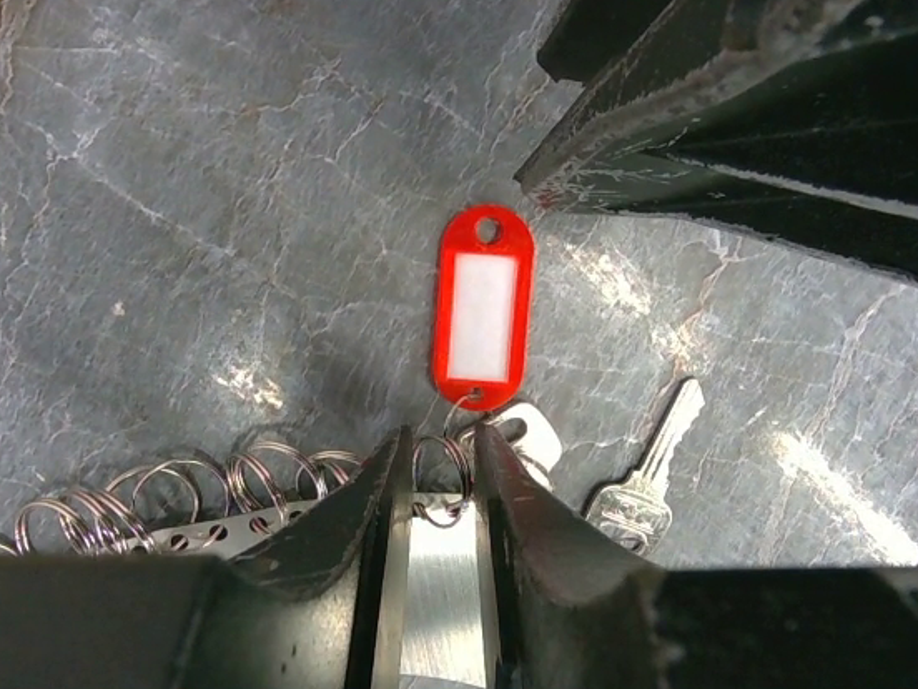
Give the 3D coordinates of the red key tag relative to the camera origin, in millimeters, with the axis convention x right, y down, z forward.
(8, -13, 156)
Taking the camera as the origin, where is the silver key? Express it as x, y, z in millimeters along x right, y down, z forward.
(53, 31, 174)
